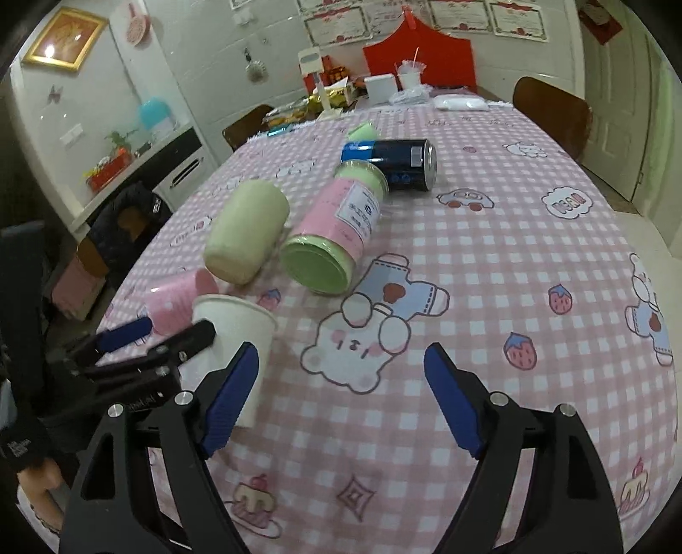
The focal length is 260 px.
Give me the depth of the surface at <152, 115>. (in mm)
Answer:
1031 mm
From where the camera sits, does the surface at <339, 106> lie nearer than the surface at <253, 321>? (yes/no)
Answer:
no
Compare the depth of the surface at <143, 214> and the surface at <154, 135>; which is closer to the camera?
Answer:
the surface at <143, 214>
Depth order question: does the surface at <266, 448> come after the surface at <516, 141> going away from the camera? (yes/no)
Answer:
no
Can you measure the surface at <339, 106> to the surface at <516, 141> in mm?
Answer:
591 mm
